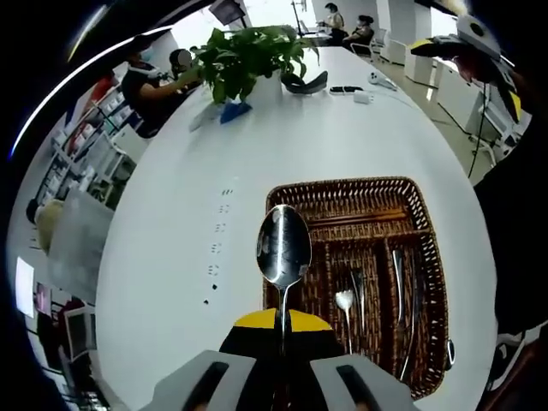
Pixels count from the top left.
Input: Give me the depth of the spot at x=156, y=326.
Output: approx. 26.4cm
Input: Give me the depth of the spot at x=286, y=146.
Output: approx. 39.8cm
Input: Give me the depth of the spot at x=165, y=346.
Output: approx. 24.2cm
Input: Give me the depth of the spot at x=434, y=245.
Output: approx. 19.1cm
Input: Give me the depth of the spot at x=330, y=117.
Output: approx. 42.2cm
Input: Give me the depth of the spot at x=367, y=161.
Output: approx. 33.5cm
